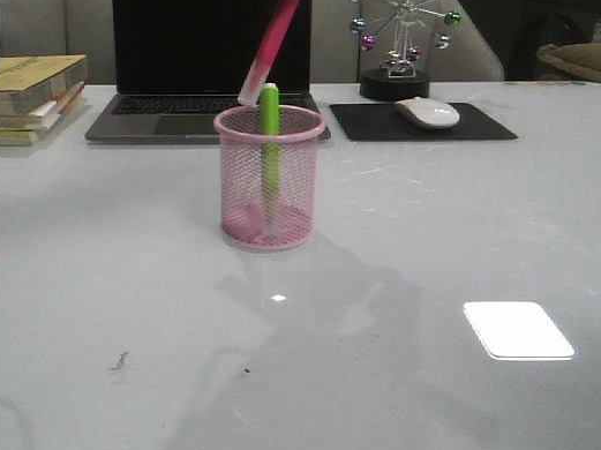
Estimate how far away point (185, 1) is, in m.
0.85
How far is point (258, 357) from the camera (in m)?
0.35
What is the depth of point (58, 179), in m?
0.61
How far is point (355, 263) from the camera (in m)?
0.45
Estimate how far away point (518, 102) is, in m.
0.87
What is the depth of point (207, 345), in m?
0.36
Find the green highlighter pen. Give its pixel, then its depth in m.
(269, 96), 0.483 m
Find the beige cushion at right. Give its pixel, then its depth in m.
(584, 59), 1.562 m
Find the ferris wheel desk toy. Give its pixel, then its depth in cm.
(384, 21), 112.3 cm
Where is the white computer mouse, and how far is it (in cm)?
(433, 113), 73.1 cm
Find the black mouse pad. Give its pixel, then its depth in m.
(410, 119), 0.738 m
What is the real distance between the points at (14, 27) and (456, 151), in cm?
94.4
